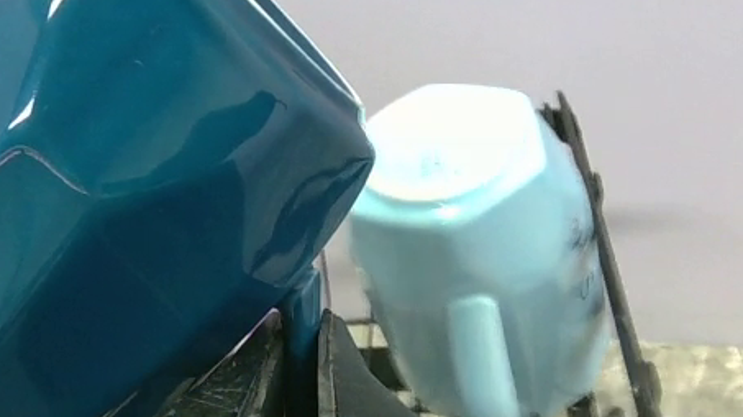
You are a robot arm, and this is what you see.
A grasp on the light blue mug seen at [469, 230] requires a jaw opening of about three inches.
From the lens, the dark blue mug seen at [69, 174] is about four inches away.
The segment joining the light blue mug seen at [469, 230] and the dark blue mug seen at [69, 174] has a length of four inches.
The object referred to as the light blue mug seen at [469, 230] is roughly four inches long.
